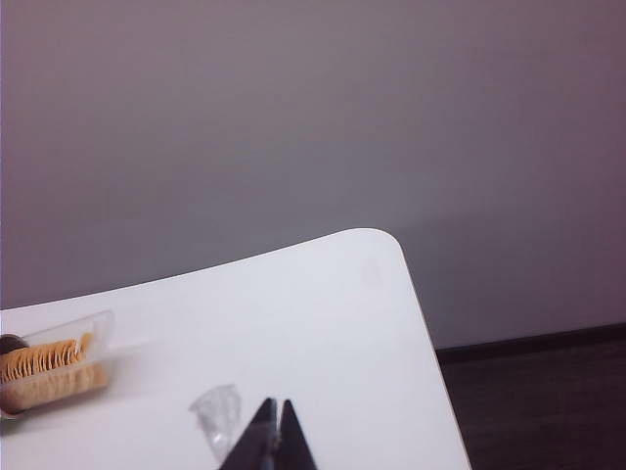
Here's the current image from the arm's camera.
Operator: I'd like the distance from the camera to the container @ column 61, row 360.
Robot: About 0.373 meters.
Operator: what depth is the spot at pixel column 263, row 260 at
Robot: Depth: 0.486 meters.
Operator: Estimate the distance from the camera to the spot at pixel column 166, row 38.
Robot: The depth is 0.673 meters.
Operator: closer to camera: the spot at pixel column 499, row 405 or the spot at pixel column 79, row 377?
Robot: The spot at pixel column 79, row 377 sits closer.
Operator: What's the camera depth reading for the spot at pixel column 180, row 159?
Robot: It's roughly 0.790 meters from the lens.
